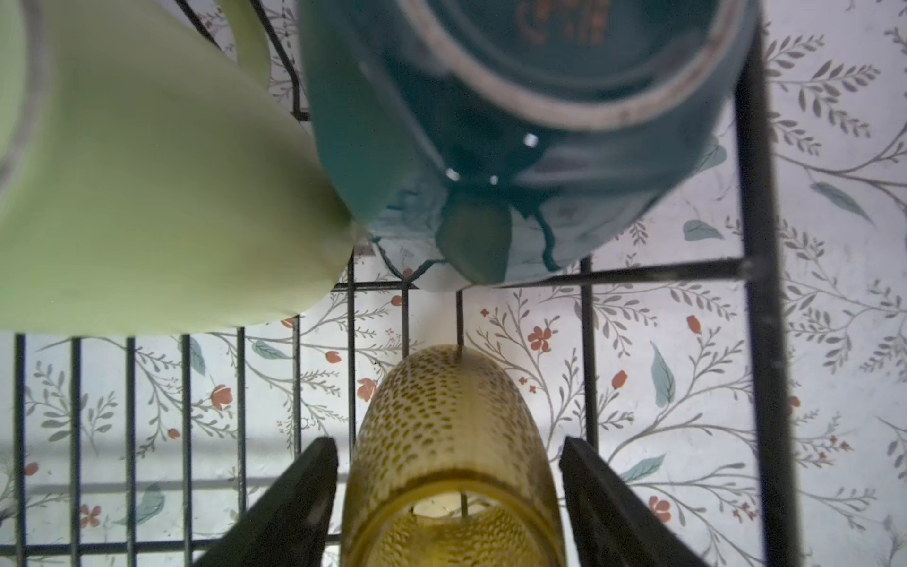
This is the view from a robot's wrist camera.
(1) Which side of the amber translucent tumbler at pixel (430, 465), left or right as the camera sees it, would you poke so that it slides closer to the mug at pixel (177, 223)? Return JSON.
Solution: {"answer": "right"}
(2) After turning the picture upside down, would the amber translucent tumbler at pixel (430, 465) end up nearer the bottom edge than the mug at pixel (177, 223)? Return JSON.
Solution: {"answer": "no"}
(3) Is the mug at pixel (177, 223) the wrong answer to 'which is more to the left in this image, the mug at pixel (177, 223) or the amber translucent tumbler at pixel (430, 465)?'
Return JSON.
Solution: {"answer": "no"}
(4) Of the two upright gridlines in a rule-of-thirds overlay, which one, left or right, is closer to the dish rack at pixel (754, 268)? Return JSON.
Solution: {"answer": "right"}
